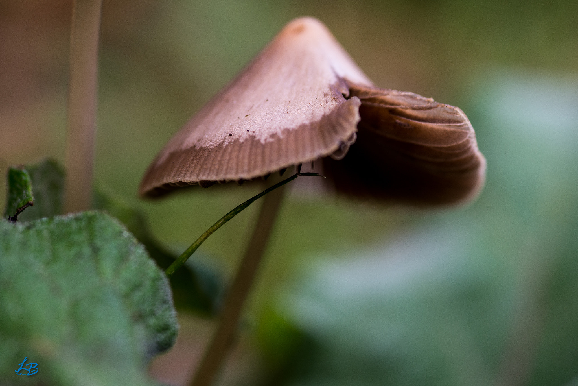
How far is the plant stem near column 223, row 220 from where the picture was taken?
0.056 m
